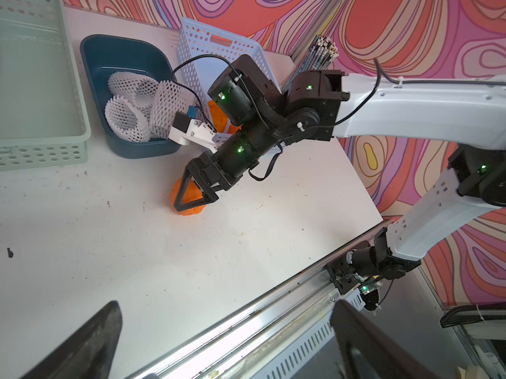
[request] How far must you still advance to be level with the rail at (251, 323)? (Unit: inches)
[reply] 7.2 in
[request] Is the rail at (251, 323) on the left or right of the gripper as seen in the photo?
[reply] right
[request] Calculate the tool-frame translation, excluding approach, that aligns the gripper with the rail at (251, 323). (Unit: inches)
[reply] right: 1.7 in, down: 11.2 in
